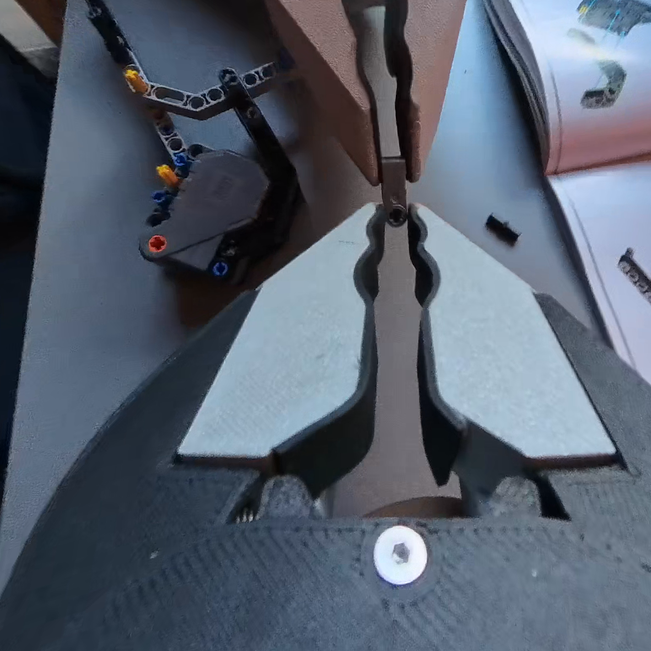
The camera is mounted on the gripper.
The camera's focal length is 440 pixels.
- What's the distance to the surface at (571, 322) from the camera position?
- about 82 mm
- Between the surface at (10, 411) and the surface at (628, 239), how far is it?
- about 291 mm
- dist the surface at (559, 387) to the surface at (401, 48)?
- about 113 mm
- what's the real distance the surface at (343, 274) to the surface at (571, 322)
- about 49 mm
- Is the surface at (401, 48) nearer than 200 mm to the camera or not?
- yes
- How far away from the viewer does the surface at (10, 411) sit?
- about 241 mm
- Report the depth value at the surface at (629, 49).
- about 162 mm
